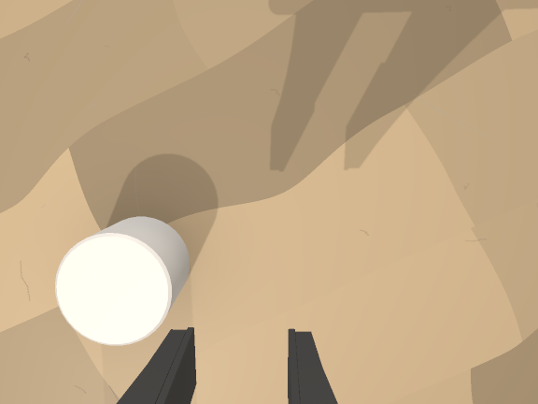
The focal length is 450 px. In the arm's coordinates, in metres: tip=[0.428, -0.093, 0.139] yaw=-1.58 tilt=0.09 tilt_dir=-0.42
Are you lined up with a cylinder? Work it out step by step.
Cylinder: pixel (122, 281)
Going straight down, the gripper lands at: (249, 273)
Error right in the image ≈ -0.045 m
Error up in the image ≈ 0.010 m
Image right, in the arm's axes = (cos(yaw), sin(yaw)) = (cos(-1.58), sin(-1.58)) = (-0.009, -1.000)
Image up, in the arm's axes = (-sin(yaw), cos(yaw)) = (1.000, -0.009)
Move = error right × image right + error up × image up = -0.045 × (-0.009, -1.000) + 0.010 × (1.000, -0.009) = (0.010, 0.045) m
New position = tip + move = (0.428, -0.093) + (0.010, 0.045) = (0.438, -0.048) m
Length of the move = √(0.010² + 0.045²) = 0.046 m
Lined up (within 0.02 m)? 0.046 ≥ 0.02, so no
